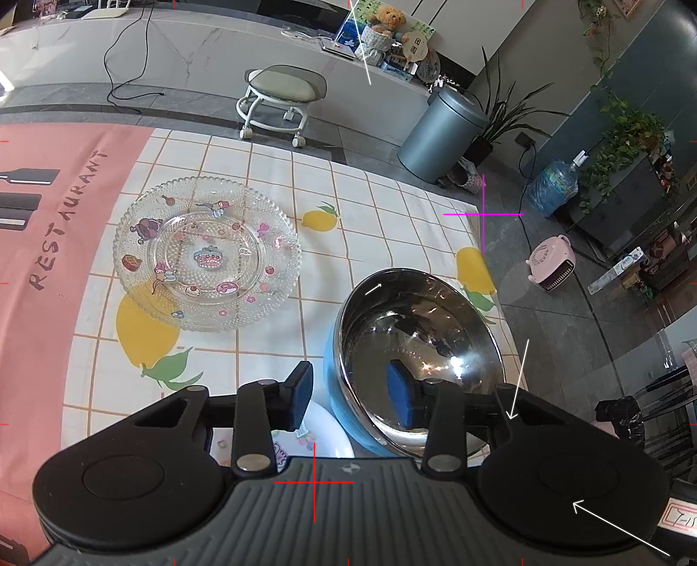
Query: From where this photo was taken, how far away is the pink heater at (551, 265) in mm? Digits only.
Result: 1246
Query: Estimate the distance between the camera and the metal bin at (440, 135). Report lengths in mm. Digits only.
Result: 1195
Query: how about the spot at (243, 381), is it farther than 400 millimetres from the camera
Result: No
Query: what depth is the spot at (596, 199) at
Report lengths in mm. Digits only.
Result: 1839
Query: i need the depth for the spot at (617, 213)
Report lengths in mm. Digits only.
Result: 1957
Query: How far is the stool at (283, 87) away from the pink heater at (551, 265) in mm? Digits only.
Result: 1295
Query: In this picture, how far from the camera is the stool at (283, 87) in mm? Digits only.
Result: 928
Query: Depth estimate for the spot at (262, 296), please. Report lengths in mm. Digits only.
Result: 236
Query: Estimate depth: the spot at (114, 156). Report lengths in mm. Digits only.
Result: 241
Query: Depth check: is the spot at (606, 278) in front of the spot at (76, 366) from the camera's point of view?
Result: No
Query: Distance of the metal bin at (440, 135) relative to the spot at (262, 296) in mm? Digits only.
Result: 1236
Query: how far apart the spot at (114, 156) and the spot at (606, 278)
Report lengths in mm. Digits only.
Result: 3142
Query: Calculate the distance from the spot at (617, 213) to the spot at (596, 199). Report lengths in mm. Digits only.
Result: 403
